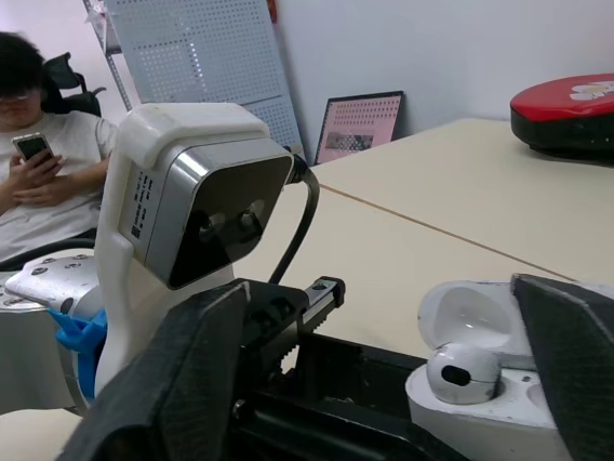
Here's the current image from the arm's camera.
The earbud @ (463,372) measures 1.6 cm across.
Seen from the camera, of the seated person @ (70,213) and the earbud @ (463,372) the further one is the seated person.
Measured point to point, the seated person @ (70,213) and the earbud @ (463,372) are 116.8 cm apart.
